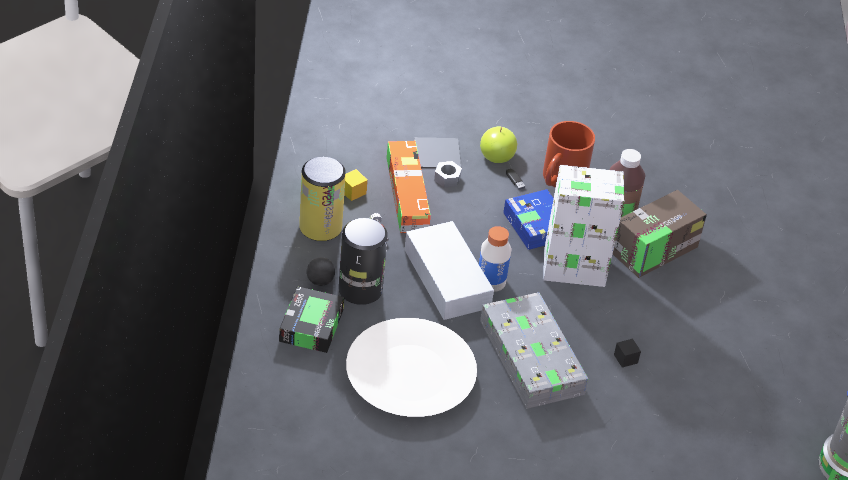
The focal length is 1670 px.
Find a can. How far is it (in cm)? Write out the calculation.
Position in the image: (362, 261)
Opposite edges: (358, 304), (366, 218)
Apparent span = √((366 - 358)² + (304 - 218)²) = 86 px
Actual span ≈ 13.3 cm
Distance = focal length · actual span / apparent span = 1670 · 13.3 / 86 = 258.3 cm
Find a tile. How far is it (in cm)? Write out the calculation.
Position in the image: (437, 151)
Opposite edges: (418, 153), (459, 153)
Apparent span = 459 - 418 = 41 px
Actual span ≈ 6.7 cm
Distance = focal length · actual span / apparent span = 1670 · 6.7 / 41 = 272.9 cm
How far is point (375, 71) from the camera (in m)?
2.87
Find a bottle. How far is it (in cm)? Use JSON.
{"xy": [496, 257], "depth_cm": 246.8}
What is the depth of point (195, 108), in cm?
291.4
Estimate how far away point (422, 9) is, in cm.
301.2
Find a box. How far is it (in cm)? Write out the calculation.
Position in the image: (658, 233)
Opposite edges: (614, 255), (701, 210)
Apparent span = √((701 - 614)² + (255 - 210)²) = 98 px
Actual span ≈ 15.0 cm
Distance = focal length · actual span / apparent span = 1670 · 15.0 / 98 = 255.6 cm
